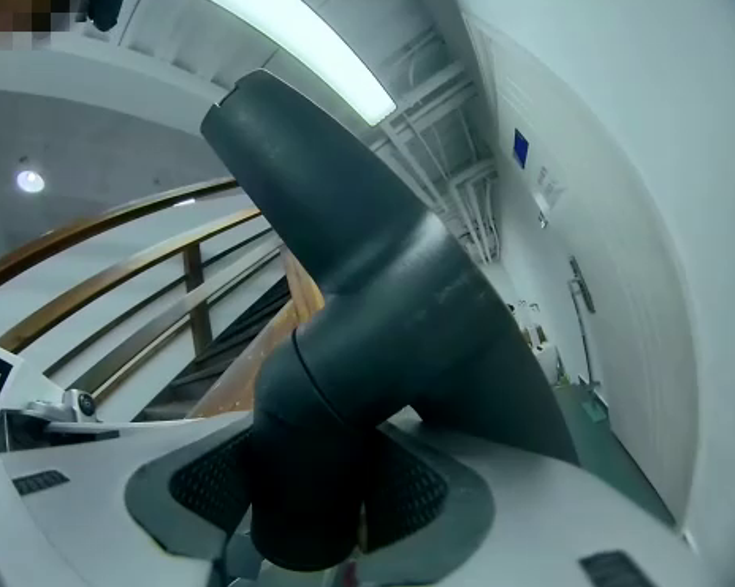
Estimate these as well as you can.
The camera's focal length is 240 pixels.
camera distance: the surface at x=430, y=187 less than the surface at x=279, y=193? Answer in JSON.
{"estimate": false}

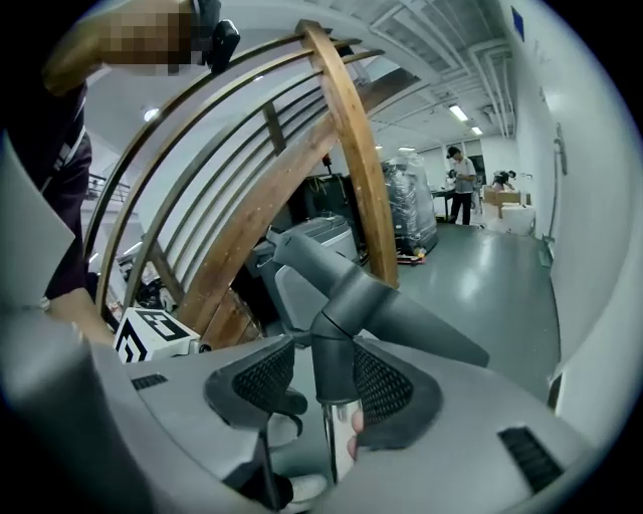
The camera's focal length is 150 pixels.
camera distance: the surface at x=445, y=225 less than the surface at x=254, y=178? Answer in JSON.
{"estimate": false}

